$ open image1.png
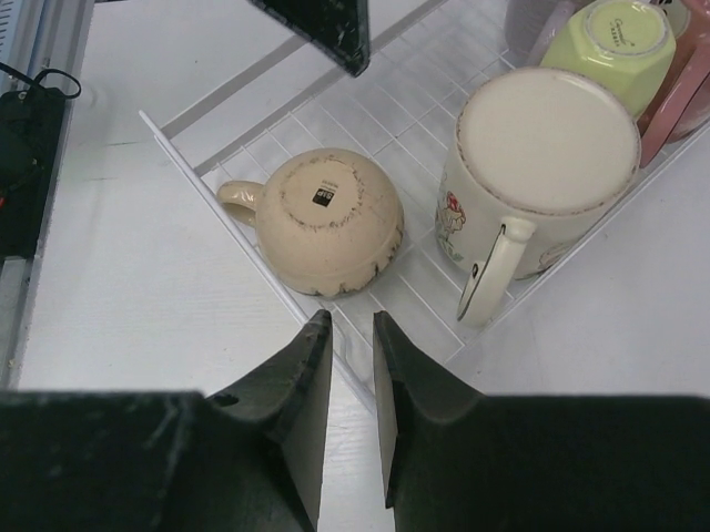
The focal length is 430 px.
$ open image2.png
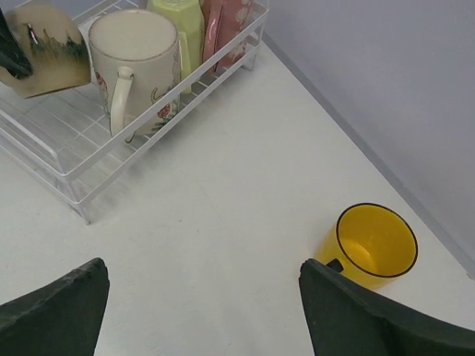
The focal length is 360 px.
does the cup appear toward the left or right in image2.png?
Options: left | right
left
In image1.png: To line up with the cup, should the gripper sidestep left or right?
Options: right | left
right
